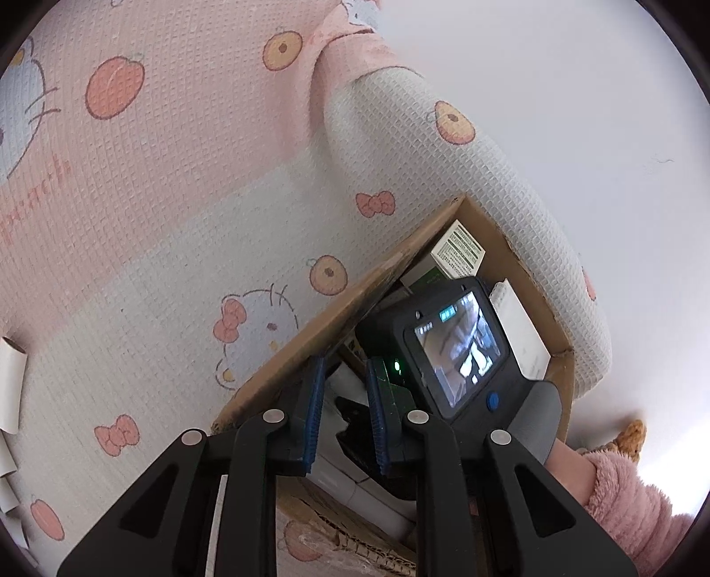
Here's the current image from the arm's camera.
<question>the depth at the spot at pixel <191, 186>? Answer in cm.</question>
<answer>27.2 cm.</answer>
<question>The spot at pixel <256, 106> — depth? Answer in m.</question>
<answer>0.265 m.</answer>
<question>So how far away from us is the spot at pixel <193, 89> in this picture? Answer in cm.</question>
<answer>19.9 cm.</answer>
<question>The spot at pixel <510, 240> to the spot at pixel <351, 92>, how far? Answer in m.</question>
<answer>0.253 m.</answer>
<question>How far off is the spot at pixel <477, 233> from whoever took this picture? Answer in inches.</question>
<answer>10.5 in.</answer>
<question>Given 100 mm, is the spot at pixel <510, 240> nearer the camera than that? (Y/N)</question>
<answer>N.</answer>
